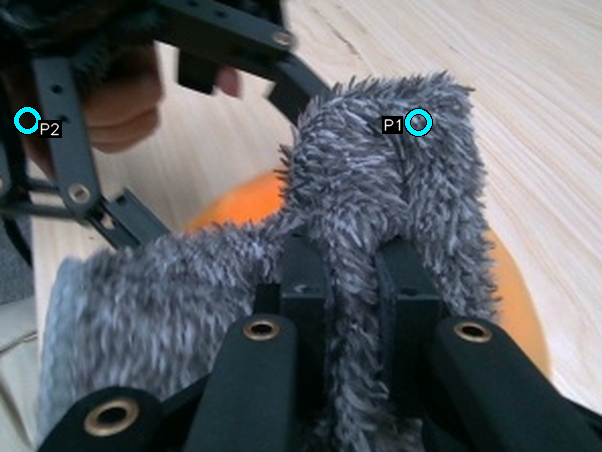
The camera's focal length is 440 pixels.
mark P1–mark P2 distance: 135 mm
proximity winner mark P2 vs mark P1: Mark P1
